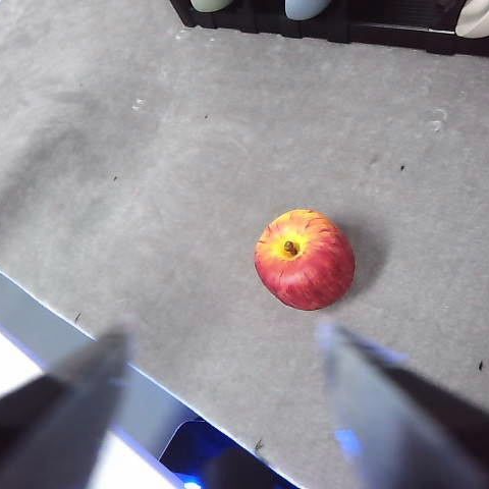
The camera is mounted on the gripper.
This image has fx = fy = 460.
The TCP must translate sideways to align with the apple @ 304,252, by 5 centimetres right.
The alignment correction needed for the rack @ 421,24 in the end effector's frame is 17 centimetres right and 10 centimetres up.
In camera coordinates, the rack has a depth of 41 centimetres.
